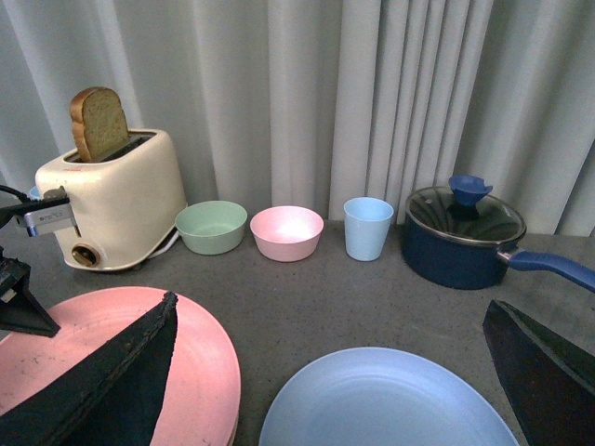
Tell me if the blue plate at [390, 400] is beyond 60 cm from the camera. No.
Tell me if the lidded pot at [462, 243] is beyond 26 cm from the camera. Yes.
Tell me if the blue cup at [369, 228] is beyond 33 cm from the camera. Yes.
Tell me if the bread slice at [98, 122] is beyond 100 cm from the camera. No.
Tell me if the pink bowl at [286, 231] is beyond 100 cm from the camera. No.
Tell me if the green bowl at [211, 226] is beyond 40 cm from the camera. Yes.
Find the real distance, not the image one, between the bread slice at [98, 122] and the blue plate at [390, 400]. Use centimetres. Approx. 52.7 cm.
